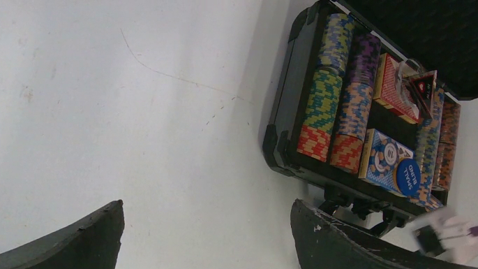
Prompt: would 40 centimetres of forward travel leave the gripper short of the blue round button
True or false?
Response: False.

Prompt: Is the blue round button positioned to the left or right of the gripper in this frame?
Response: right

